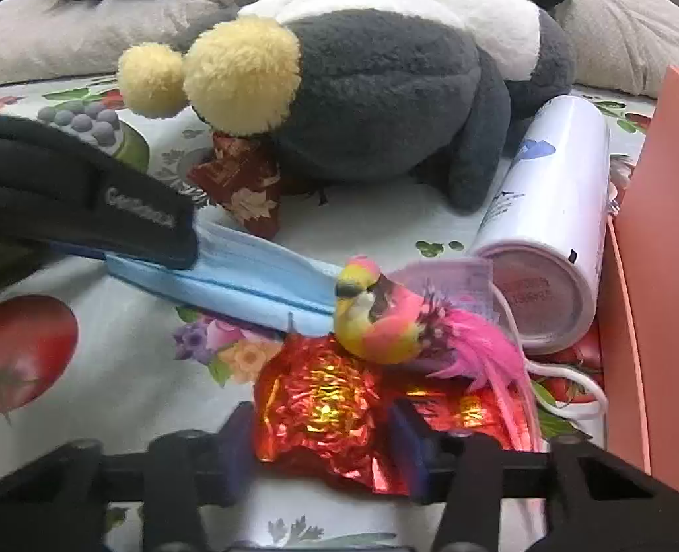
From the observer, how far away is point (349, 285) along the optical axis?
168 millimetres

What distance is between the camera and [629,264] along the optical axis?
195mm

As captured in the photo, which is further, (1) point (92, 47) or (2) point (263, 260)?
(1) point (92, 47)

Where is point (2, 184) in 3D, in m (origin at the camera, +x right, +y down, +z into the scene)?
(-0.064, -0.018, 0.077)

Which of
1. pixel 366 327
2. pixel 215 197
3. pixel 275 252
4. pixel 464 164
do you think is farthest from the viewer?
pixel 464 164

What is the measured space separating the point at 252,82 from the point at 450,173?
0.14 m

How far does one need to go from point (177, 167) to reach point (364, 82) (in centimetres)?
15.3

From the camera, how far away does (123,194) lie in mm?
109

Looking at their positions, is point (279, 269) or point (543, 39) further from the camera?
point (543, 39)

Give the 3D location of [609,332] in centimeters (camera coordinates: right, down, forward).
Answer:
(12.2, 2.4, 19.6)

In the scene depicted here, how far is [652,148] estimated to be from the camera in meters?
0.19

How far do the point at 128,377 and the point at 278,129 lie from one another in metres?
0.12

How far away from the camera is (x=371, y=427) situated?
0.15 meters

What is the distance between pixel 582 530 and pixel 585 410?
0.14 meters

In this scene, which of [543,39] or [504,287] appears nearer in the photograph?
[504,287]

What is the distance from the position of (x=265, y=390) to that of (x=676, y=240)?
0.526 feet

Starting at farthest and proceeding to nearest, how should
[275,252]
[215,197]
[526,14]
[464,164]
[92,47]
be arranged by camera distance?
1. [92,47]
2. [526,14]
3. [464,164]
4. [215,197]
5. [275,252]

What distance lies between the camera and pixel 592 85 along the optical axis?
1.546 feet

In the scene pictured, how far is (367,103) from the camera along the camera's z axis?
196mm

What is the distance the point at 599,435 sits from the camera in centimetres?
17.4

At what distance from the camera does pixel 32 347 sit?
18.5cm

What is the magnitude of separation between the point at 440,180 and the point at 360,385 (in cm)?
16.1

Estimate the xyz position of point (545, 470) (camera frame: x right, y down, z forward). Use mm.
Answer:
(42, 39, 88)
